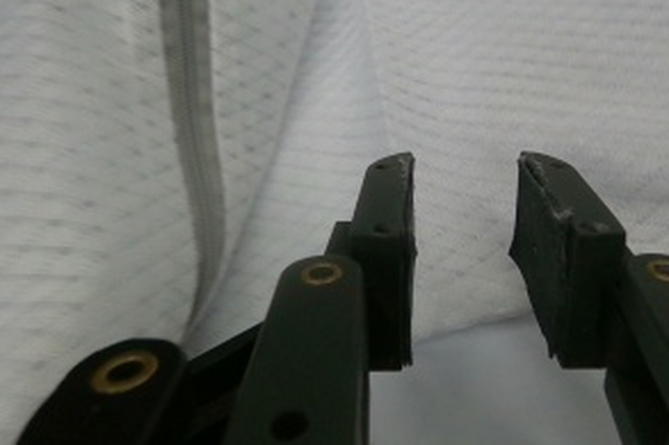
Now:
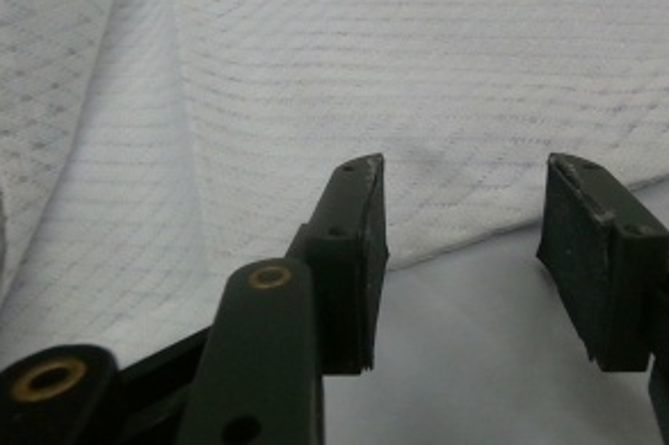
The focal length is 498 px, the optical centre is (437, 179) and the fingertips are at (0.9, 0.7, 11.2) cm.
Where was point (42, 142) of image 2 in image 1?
[254, 146]
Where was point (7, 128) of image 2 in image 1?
[230, 133]
